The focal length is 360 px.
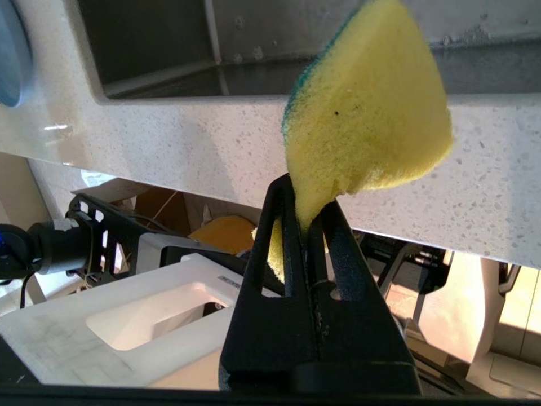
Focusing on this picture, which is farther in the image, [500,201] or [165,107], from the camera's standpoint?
[165,107]

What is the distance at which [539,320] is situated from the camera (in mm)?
1060

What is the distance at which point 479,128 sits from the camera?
0.211 metres

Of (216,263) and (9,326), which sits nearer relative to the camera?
(9,326)

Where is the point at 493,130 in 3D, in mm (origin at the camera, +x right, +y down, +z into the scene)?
(126, -41, 208)

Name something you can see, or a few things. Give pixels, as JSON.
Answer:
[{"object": "sponge", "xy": [370, 119]}]

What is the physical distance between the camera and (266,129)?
1.011 feet

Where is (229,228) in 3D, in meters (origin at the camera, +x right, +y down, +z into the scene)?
(-0.191, 0.114, 1.661)

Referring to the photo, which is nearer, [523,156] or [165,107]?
[523,156]

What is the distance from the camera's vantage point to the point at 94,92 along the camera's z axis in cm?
45.8

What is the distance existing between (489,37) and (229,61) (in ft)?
1.197

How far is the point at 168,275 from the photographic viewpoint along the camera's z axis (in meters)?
0.427

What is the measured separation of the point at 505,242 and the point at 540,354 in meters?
1.157

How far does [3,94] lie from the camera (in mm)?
558

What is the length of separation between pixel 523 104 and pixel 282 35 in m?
0.388

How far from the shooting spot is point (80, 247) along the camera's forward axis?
0.589 metres

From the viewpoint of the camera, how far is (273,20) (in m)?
0.517

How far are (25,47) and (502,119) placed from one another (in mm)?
581
